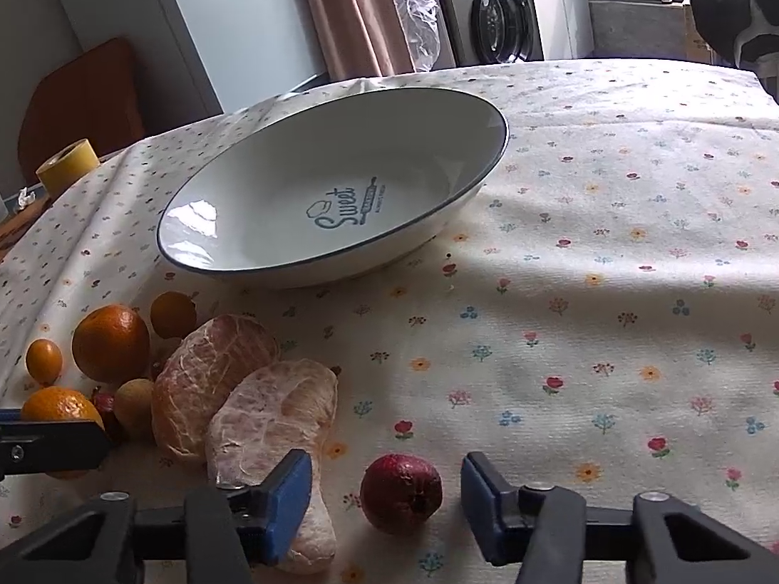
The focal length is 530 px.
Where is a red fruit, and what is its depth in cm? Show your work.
Pixel: (399, 493)
Endpoints: (360, 494), (442, 494)
Apparent size = 442 - 360 = 82 px
True size ≈ 2.5 cm
Depth = focal length * true size / apparent size = 530 * 2.5 / 82 = 16.2 cm
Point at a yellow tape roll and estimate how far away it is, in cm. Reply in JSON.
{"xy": [70, 162], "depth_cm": 53.9}
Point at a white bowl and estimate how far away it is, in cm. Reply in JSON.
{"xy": [352, 181], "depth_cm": 33.0}
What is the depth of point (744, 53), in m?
0.78
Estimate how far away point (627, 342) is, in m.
0.19
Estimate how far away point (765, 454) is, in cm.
13.8
